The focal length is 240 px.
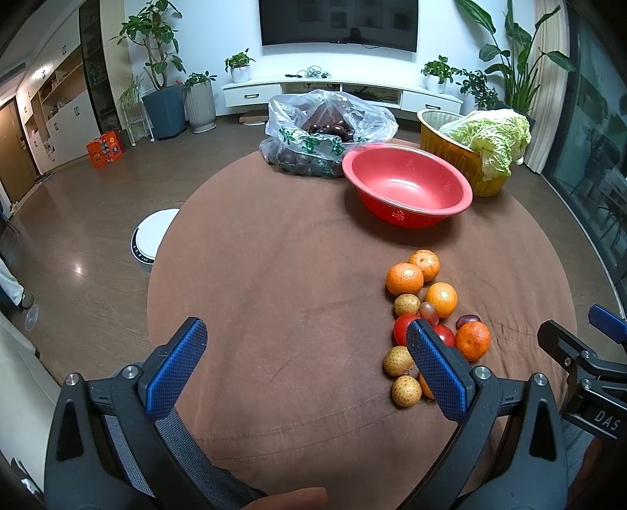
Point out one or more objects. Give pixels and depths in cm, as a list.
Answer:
- white robot vacuum (151, 239): 55.7 cm
- gold bowl (450, 157): 35.3 cm
- empty red colander bowl (408, 183): 38.2 cm
- brown tablecloth (297, 275): 26.5 cm

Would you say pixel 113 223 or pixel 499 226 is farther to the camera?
pixel 113 223

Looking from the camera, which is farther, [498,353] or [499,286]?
[499,286]

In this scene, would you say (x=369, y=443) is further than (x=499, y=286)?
No

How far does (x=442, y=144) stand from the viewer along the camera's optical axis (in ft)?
1.15

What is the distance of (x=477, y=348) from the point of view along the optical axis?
0.547 ft

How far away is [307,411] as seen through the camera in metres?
0.17

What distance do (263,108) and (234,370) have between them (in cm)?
232.6

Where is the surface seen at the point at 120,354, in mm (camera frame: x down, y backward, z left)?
(387, -657, 705)

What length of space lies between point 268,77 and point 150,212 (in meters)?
1.54

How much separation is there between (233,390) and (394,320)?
0.546ft

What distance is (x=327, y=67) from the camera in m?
1.67

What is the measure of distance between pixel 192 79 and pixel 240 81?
1.454ft

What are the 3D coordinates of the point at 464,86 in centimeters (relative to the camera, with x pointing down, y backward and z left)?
(-139.7, -135.3, -133.7)

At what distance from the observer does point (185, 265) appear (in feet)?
0.91

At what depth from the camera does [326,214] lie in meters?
0.34

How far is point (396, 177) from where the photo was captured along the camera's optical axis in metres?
0.39

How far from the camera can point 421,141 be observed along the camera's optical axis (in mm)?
422
